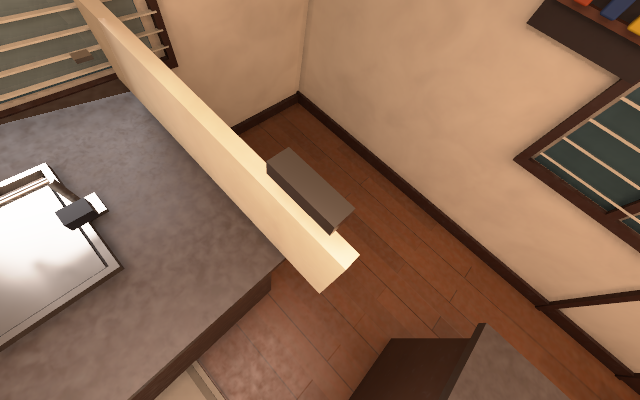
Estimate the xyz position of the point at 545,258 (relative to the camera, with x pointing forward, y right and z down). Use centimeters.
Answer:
(188.4, 166.3, 43.1)

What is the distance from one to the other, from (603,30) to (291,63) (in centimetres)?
203.5

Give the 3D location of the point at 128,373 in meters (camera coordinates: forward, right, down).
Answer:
(0.807, -0.605, 0.548)

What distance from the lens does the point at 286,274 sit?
193.9cm

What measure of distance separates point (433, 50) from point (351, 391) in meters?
2.241

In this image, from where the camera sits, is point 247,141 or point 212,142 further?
point 247,141

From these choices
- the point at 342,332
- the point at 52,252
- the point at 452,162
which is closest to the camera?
the point at 52,252

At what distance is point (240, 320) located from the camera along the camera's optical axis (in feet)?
5.721

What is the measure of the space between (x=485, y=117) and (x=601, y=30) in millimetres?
594

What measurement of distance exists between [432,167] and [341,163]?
0.836 m

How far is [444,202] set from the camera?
7.355 ft

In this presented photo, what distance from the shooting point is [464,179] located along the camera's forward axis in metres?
1.973

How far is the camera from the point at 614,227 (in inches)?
56.60

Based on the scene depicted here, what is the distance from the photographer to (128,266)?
94.9cm

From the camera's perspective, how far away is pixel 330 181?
2409 millimetres

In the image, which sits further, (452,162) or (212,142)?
(452,162)

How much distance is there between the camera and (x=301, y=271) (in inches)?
39.81

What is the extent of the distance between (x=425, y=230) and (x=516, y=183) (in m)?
0.812

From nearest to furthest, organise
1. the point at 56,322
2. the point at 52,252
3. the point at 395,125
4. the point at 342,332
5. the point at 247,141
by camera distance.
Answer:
the point at 56,322 < the point at 52,252 < the point at 342,332 < the point at 395,125 < the point at 247,141

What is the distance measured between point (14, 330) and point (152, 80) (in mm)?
902

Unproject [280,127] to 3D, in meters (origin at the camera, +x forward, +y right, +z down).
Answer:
(2.618, -0.405, -0.743)

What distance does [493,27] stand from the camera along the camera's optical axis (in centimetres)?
133.7
